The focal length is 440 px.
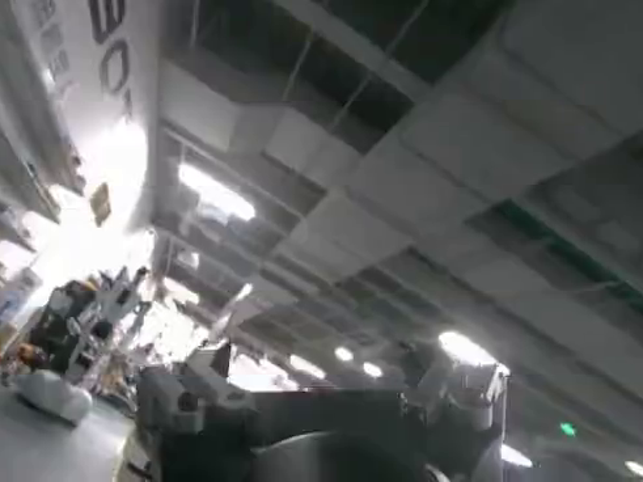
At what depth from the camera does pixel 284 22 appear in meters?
4.707

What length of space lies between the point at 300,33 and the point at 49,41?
266.2 centimetres

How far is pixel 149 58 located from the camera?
4.526 metres

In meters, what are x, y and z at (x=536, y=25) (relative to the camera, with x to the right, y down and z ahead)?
(1.119, -1.124, 2.335)

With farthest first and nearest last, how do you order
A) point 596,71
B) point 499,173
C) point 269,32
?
point 269,32
point 499,173
point 596,71

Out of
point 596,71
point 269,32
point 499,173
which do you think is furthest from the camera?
point 269,32

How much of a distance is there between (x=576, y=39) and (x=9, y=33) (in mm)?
2863

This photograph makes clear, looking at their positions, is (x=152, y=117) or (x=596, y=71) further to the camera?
(x=152, y=117)

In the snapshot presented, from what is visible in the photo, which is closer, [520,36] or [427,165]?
[520,36]

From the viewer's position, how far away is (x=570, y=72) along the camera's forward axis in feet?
8.074

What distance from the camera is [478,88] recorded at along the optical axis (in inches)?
112.12

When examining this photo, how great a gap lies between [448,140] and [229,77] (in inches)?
112.76

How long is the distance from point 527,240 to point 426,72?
8.581ft

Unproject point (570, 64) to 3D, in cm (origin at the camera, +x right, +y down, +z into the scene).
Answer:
(134.1, -95.0, 242.0)

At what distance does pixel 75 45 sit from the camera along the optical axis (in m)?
3.091

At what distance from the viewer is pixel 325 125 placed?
5.138m

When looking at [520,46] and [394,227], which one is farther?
[394,227]

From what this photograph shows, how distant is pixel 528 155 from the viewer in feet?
10.101

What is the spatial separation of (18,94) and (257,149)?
366.9 cm

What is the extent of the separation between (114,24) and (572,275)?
18.228 ft

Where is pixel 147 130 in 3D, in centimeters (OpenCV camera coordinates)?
(-239.5, -151.7, 584.2)

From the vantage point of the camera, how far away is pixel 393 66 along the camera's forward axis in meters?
3.919

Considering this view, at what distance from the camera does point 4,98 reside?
263.7 cm
